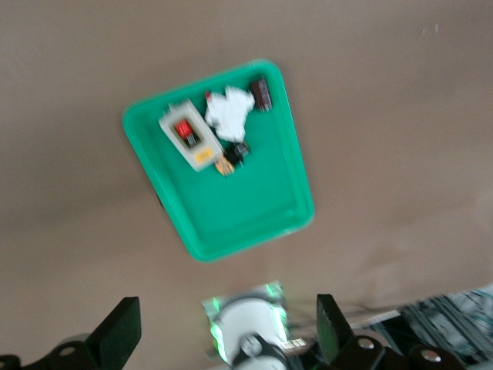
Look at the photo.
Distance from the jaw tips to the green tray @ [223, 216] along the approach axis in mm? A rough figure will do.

about 436mm

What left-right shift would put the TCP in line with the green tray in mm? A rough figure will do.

41mm left

